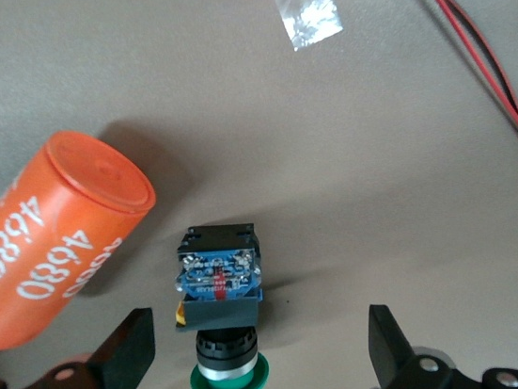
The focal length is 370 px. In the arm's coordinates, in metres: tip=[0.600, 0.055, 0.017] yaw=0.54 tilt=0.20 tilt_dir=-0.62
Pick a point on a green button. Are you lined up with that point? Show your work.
Green button: at (220, 309)
Going straight down, the gripper lands at: (262, 282)
Error right in the picture ≈ -0.019 m
Error up in the picture ≈ 0.005 m, after correcting for the viewing angle (in raw pixels, the point is below the landing spot)
Picture right, in the arm's axes = (cos(yaw), sin(yaw)) = (cos(0.54), sin(0.54)) = (0.858, 0.514)
Picture up, in the arm's axes = (-sin(yaw), cos(yaw)) = (-0.514, 0.858)
Move = error right * picture right + error up * picture up = -0.019 * (0.858, 0.514) + 0.005 * (-0.514, 0.858) = (-0.019, -0.005) m
Goal = tip + move = (0.600, 0.055) + (-0.019, -0.005) = (0.581, 0.050) m
Distance to move = sqrt((-0.019)^2 + (-0.005)^2) = 0.01965 m
Lined up (within 0.02 m)? 0.01965 < 0.02, so yes
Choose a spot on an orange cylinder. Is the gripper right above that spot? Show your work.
Orange cylinder: at (54, 238)
Going straight down, the gripper lands at: (262, 282)
Error right in the picture ≈ -0.073 m
Error up in the picture ≈ 0.050 m
Picture right, in the arm's axes = (cos(yaw), sin(yaw)) = (cos(0.54), sin(0.54)) = (0.858, 0.514)
Picture up, in the arm's axes = (-sin(yaw), cos(yaw)) = (-0.514, 0.858)
Move = error right * picture right + error up * picture up = -0.073 * (0.858, 0.514) + 0.050 * (-0.514, 0.858) = (-0.088, 0.005) m
Goal = tip + move = (0.600, 0.055) + (-0.088, 0.005) = (0.512, 0.060) m
Distance to move = sqrt((-0.088)^2 + 0.005^2) = 0.088 m
Lined up (within 0.02 m)? 0.088 >= 0.02, so no
